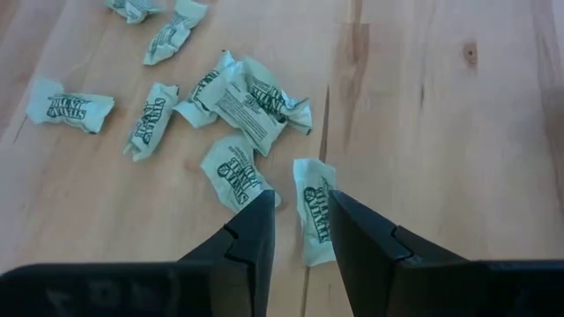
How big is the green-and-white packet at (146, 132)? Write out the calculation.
Actual size ≈ 5.2 cm
Edge pixels: (133, 160), (169, 85)
Apparent size = √((169 − 133)² + (160 − 85)²) = 83 px
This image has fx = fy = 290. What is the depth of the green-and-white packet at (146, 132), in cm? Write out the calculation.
Distance from the camera = focal length × actual size ÷ apparent size = 290 × 5.2 ÷ 83 = 18.2 cm
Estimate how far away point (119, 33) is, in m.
0.214
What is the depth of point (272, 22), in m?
0.199
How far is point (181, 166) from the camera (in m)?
0.173
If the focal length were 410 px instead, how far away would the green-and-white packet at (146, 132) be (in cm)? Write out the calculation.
Distance from the camera = focal length × actual size ÷ apparent size = 410 × 5.2 ÷ 83 = 25.7 cm
